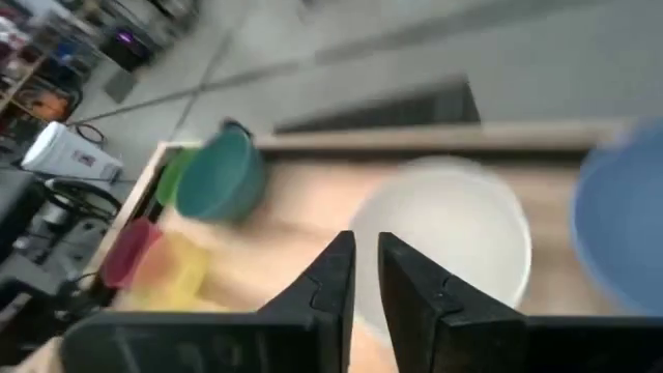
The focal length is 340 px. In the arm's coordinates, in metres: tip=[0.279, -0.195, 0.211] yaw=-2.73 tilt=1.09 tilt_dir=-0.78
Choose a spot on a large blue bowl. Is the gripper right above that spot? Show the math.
Large blue bowl: at (622, 228)
Spot straight below the gripper: (515, 351)
Gap right in the picture ≈ 0.099 m
Gap up in the picture ≈ 0.075 m
Picture right, in the arm's axes = (cos(yaw), sin(yaw)) = (cos(-2.73), sin(-2.73)) = (-0.916, -0.400)
Picture up, in the arm's axes = (-sin(yaw), cos(yaw)) = (0.400, -0.916)
Move = gap right · picture right + gap up · picture up = 0.099 · (-0.916, -0.400) + 0.075 · (0.400, -0.916) = (-0.061, -0.108) m
Target = tip + move = (0.279, -0.195) + (-0.061, -0.108) = (0.218, -0.303) m
Distance to move = √((-0.061)² + (-0.108)²) = 0.124 m
Lined up (within 0.02 m)? 0.124 ≥ 0.02, so no
